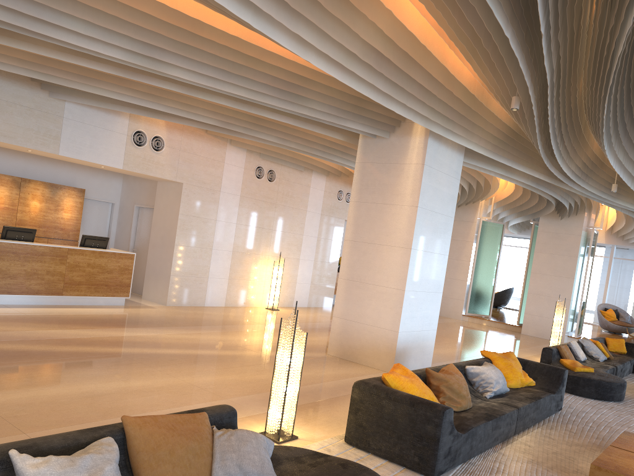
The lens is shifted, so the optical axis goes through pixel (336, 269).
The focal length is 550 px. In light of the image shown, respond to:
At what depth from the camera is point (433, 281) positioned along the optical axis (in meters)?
8.78

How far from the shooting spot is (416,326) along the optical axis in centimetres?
857

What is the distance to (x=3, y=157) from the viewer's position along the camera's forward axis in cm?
1106

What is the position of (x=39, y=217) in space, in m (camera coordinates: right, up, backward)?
(-6.17, 1.08, -11.41)

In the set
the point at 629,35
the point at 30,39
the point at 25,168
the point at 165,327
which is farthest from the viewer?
the point at 25,168

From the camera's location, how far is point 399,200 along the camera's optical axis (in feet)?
27.1

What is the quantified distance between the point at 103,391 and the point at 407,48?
4.61 m

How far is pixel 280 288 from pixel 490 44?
9367 mm

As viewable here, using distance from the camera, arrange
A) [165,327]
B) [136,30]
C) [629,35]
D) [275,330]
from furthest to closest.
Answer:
[275,330] > [165,327] > [136,30] > [629,35]

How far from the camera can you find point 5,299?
9.07 meters

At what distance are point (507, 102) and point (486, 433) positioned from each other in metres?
3.91

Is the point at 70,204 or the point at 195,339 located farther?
the point at 70,204

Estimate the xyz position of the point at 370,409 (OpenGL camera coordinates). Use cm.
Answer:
(30, -120, -470)

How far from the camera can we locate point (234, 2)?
452cm

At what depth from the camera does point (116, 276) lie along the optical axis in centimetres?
1055

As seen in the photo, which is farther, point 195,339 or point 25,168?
point 25,168

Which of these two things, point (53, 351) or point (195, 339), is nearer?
point (53, 351)

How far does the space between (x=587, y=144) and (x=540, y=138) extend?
1.83m

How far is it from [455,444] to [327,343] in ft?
18.2

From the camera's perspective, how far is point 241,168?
12644 millimetres

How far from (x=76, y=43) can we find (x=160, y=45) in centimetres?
88

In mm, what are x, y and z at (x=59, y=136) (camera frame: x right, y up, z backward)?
(-4702, 2262, -9345)

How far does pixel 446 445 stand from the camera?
4392mm
